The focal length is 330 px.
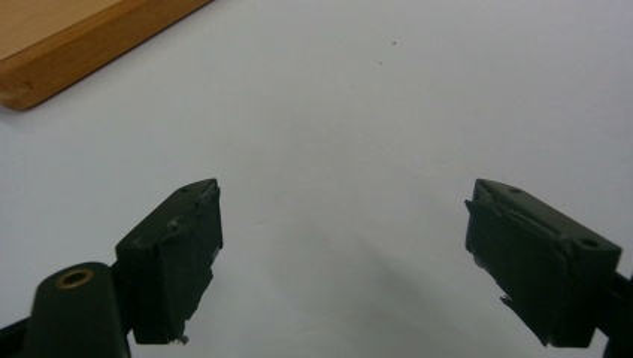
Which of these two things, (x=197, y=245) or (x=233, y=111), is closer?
(x=197, y=245)

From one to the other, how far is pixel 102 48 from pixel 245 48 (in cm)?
7.5

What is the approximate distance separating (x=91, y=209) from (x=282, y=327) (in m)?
0.094

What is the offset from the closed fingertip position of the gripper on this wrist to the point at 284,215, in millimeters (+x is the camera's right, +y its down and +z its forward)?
(-22, 9, 28)

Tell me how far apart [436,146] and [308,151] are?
0.066m

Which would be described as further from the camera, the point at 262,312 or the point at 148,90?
the point at 148,90

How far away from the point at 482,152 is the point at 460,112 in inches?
1.09

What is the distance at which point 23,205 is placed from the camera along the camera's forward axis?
0.440 ft

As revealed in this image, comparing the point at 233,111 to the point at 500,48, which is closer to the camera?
the point at 233,111

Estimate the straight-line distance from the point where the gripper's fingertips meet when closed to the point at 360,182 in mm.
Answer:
41

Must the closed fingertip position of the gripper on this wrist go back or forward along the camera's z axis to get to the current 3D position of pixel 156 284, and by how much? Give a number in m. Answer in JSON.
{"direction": "back", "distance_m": 0.049}

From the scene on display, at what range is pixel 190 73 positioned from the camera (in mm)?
180

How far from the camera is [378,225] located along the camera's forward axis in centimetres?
14.1

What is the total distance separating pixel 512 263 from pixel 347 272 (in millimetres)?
66

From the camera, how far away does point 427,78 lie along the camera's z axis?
19.2cm

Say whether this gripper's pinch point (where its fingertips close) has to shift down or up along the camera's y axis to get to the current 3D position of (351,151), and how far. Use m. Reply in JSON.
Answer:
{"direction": "up", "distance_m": 0.020}

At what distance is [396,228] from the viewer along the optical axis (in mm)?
141

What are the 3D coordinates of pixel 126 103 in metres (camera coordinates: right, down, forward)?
(-0.098, -0.039, 0.166)

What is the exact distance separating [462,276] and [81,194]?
6.47 inches

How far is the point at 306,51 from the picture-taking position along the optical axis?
0.197m

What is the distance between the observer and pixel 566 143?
175 mm

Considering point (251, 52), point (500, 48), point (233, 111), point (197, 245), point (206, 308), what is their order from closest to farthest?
point (197, 245), point (206, 308), point (233, 111), point (251, 52), point (500, 48)

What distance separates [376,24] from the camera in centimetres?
21.6

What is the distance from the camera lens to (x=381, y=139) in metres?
0.166

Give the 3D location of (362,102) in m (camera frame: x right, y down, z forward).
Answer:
(0.025, -0.042, 0.178)

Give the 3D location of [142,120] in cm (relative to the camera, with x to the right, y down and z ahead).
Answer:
(-8.7, -2.9, 16.1)

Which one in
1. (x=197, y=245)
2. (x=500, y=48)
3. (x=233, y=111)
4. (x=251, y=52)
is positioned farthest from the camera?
(x=500, y=48)
